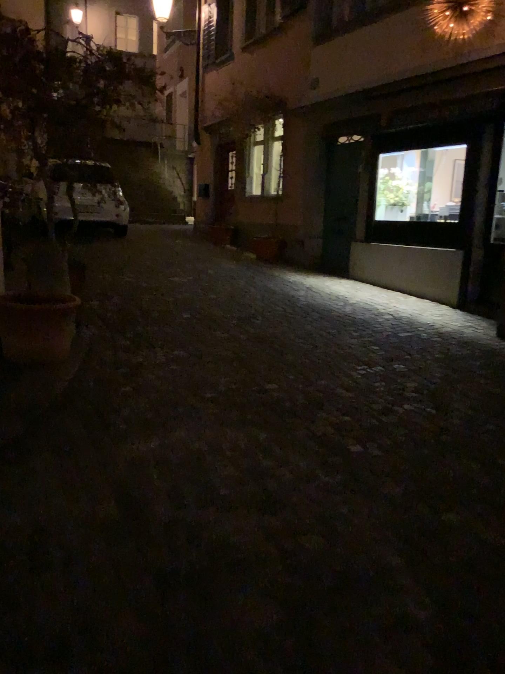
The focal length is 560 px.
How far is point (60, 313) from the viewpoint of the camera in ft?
12.5

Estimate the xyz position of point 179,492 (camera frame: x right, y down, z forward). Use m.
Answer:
(-0.32, 0.72, 2.48)

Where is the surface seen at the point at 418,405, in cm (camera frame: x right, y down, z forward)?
(107, 49, 359)

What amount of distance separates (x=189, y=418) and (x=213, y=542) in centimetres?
118

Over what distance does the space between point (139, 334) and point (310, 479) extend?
2564 mm

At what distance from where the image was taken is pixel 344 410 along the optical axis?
3.46 m

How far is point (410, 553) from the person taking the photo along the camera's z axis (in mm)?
2135

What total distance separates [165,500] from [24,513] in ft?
1.88

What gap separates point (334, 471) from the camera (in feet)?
9.01

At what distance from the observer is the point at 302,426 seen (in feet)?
10.6

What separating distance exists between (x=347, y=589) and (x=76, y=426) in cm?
180

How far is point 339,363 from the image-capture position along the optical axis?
14.1 feet

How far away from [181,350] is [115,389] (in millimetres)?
910

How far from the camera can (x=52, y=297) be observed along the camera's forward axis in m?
3.80

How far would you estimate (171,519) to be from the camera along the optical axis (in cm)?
230

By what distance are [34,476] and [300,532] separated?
4.06 feet

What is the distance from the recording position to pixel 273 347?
4.62 m

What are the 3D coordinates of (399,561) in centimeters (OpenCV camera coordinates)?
(55, 86, 208)
